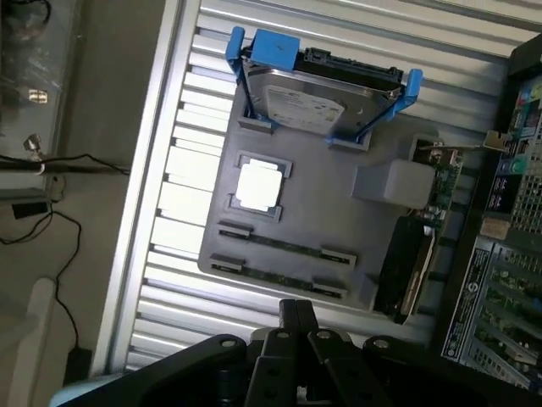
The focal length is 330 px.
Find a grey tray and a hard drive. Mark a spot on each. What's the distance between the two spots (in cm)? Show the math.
Grey tray: at (330, 215), depth ≈ 35.3 cm
Hard drive: at (318, 97), depth ≈ 22.9 cm
Gap across the image ≈ 9.0 cm
Depth gap = 35.3 - 22.9 = 12.4 cm
Total distance = √(gap across the image² + depth gap²) = √(9.0² + 12.4²) = 15.3 cm
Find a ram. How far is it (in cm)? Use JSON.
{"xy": [286, 247], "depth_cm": 35.6}
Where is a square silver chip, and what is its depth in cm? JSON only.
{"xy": [257, 186], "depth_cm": 34.0}
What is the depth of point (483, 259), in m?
0.341
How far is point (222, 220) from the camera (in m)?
0.356
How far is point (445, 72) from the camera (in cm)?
34.9
